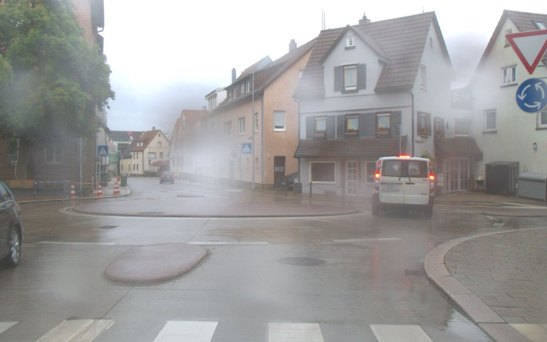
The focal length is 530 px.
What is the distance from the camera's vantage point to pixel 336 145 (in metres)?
30.0

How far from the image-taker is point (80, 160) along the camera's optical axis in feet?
113

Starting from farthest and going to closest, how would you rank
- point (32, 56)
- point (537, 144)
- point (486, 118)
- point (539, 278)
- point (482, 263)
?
1. point (537, 144)
2. point (32, 56)
3. point (486, 118)
4. point (482, 263)
5. point (539, 278)

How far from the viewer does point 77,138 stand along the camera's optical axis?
3172 cm

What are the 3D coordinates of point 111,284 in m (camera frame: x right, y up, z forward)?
(-2.09, -1.39, 6.77)

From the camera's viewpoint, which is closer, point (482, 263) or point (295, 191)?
point (482, 263)

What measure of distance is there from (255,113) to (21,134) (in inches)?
683

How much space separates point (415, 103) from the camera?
27977 mm

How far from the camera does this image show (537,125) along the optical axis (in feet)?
95.8

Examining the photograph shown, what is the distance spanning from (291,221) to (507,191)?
2084 centimetres

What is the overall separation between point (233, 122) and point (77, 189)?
19612mm

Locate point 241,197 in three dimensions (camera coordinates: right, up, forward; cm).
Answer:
(-232, -189, 3854)

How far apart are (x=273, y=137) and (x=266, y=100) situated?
8.46 ft

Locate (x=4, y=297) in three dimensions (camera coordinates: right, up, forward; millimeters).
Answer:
(-3233, -1440, 6287)

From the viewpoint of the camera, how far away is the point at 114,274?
7.15m

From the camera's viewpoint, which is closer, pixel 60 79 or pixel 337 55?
pixel 60 79

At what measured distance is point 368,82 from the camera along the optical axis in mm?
29045

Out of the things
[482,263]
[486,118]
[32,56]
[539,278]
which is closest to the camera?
[539,278]

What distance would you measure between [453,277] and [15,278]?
6.27 m

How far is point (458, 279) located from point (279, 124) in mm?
32150

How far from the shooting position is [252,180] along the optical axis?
4149 cm

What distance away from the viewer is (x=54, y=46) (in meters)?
26.2

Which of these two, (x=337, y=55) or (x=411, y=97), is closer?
(x=411, y=97)
